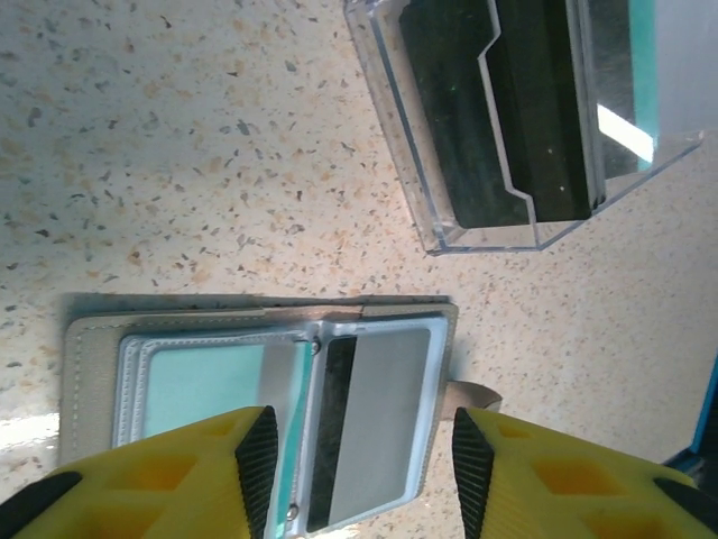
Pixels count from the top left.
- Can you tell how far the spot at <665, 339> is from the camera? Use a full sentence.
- The camera is separated from the spot at <665, 339> by 396 mm.
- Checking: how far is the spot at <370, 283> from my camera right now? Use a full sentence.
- By my estimate, the spot at <370, 283> is 183 mm from the camera.
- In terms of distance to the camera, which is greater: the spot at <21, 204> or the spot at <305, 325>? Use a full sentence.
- Between the spot at <305, 325> and the spot at <21, 204>, the one that lies farther from the camera is the spot at <305, 325>.
